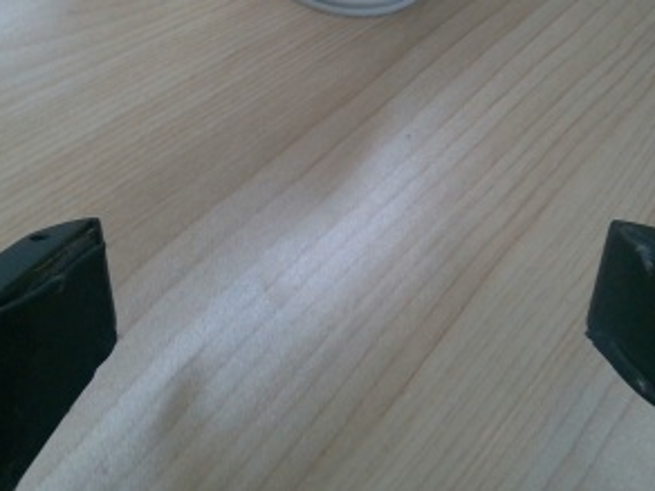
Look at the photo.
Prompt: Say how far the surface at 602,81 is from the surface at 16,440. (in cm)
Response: 20.8

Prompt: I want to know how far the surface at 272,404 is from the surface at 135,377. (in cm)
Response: 3.6

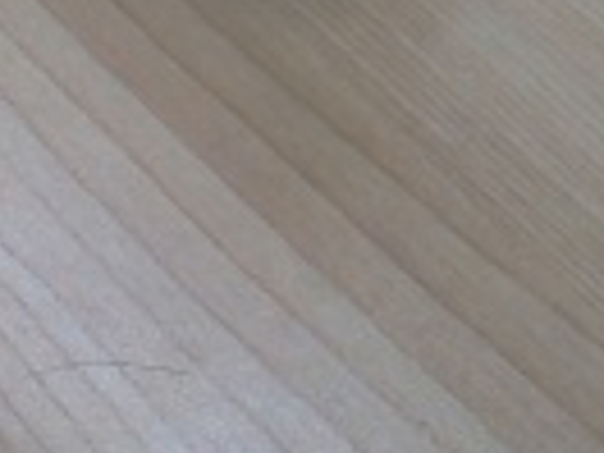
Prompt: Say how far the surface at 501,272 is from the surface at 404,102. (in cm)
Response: 3.5

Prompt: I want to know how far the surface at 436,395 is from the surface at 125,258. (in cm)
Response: 5.0

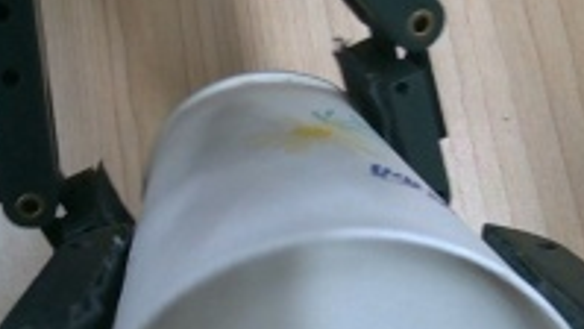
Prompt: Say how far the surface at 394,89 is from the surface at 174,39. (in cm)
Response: 10.6

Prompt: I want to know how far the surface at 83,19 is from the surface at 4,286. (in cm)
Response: 8.9

